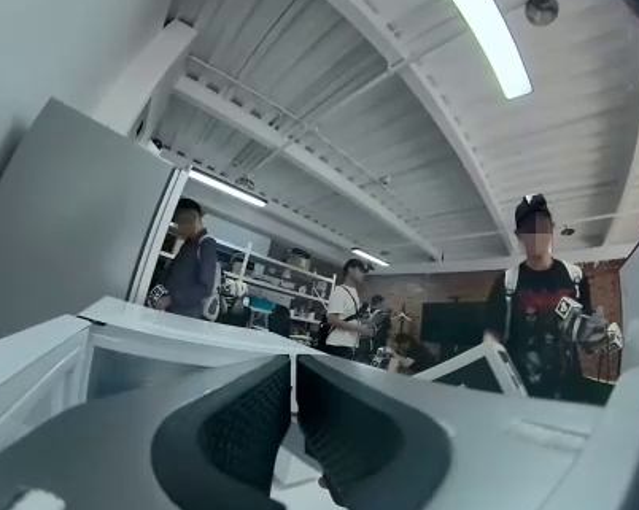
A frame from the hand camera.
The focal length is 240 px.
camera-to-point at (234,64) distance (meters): 1.60
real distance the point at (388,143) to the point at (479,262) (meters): 2.94
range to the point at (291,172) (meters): 3.02
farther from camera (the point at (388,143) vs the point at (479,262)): point at (479,262)
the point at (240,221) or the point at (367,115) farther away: point at (240,221)
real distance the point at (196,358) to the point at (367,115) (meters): 2.26
